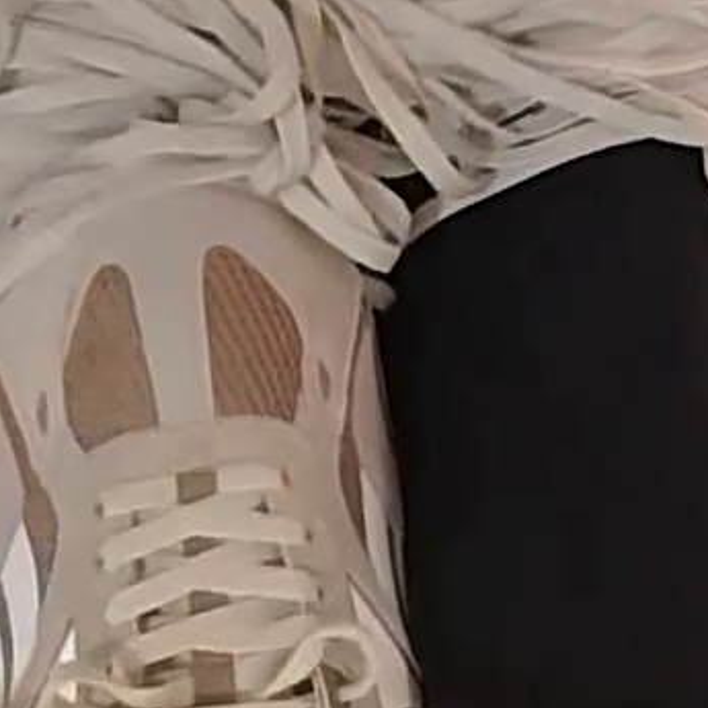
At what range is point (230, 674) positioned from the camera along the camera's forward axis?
35.4 cm

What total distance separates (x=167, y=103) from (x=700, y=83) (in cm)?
15.6

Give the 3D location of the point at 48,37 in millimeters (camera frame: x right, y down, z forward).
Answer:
(-86, -89, 371)

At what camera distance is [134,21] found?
37.2 cm

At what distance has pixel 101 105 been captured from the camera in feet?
1.252

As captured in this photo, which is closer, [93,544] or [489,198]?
[93,544]

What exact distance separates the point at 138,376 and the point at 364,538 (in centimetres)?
8.0

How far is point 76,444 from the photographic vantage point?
0.370m

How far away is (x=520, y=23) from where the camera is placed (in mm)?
386

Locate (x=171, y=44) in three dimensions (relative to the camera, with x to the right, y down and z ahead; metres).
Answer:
(-0.051, -0.087, 0.372)

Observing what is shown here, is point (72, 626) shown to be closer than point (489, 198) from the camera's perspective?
Yes

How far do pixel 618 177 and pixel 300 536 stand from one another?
0.466 feet

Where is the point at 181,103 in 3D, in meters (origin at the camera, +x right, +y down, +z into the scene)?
(-0.050, -0.072, 0.382)

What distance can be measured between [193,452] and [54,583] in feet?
0.176

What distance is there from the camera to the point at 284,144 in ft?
1.174

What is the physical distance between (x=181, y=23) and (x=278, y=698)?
0.185m

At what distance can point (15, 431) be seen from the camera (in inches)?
15.12

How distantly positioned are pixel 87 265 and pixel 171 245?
2.5 centimetres

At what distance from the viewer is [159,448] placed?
1.187ft

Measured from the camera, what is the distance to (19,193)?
1.258 ft
